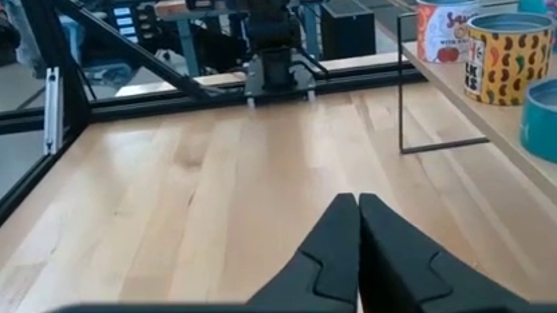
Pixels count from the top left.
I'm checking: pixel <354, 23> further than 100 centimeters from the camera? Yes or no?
yes
